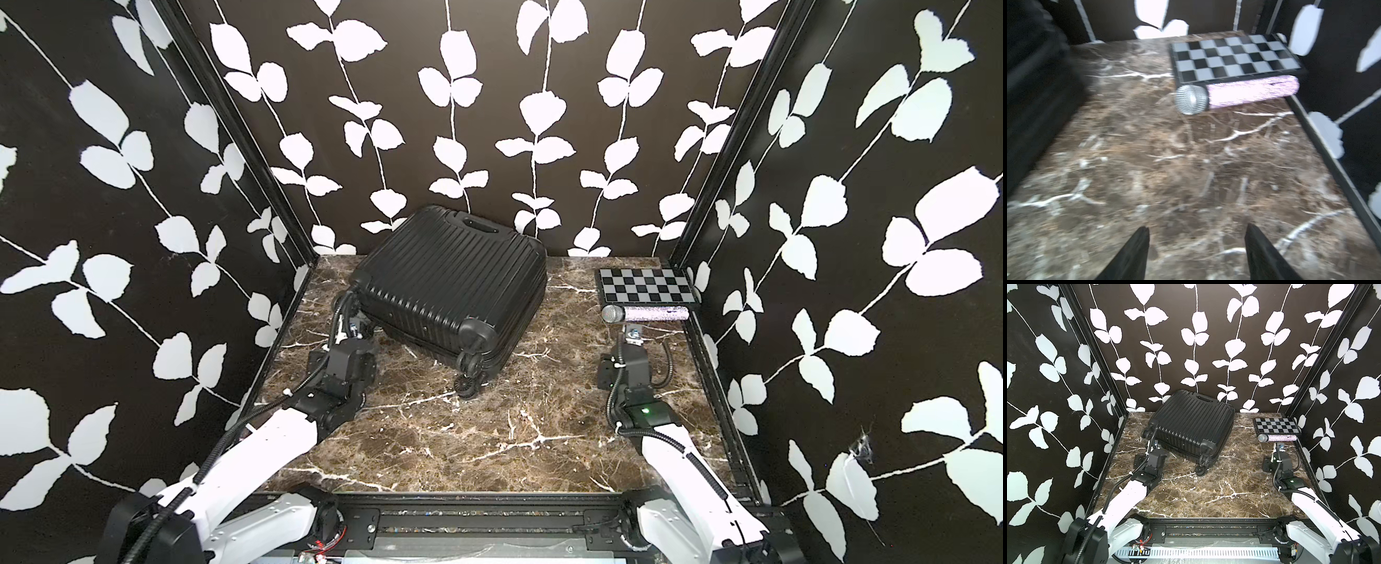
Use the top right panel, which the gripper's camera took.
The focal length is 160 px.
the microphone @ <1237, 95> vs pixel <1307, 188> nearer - pixel <1307, 188>
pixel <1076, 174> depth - 0.240 metres
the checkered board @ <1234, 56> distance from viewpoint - 0.351 metres
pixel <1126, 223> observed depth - 0.210 metres
